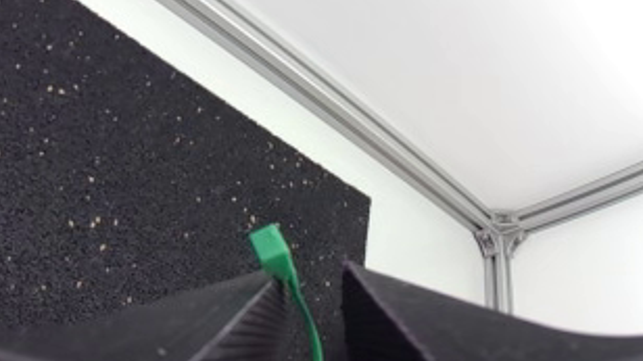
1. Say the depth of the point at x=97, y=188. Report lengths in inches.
approx. 14.3 inches
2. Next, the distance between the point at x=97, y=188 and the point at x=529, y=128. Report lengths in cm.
approx. 59.5 centimetres
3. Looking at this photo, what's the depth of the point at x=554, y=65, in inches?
approx. 22.2 inches
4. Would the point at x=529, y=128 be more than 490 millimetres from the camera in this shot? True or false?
true
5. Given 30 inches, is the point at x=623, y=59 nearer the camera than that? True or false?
true
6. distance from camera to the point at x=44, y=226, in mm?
approx. 320 millimetres
